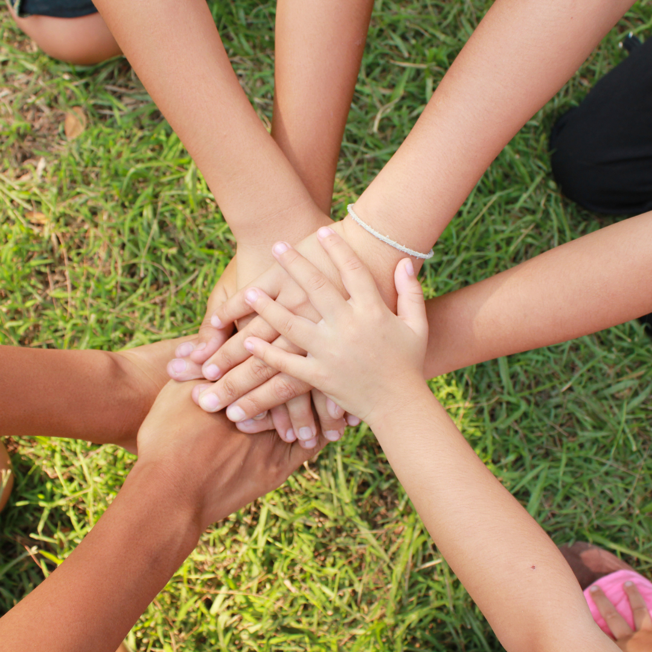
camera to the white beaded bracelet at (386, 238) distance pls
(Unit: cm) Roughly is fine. It's 48 centimetres away.
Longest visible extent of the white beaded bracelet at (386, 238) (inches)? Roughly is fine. Somewhere around 2 inches.
